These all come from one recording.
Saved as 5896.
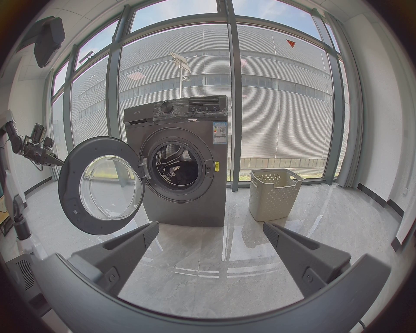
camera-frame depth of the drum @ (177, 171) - 26.1 inches
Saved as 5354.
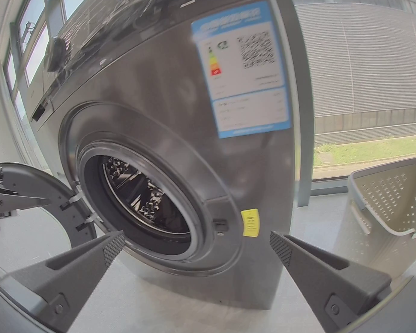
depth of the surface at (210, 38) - 4.1 inches
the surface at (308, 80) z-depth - 18.9 inches
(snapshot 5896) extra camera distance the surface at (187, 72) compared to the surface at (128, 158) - 17.7 inches
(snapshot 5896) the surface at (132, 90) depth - 40.0 inches
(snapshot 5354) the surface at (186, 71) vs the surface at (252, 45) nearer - the surface at (252, 45)
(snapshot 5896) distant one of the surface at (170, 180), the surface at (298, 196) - the surface at (298, 196)
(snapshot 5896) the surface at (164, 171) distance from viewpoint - 25.9 inches
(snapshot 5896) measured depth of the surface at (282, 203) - 27.9 inches
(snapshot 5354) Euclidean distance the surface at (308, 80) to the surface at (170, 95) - 23.3 inches
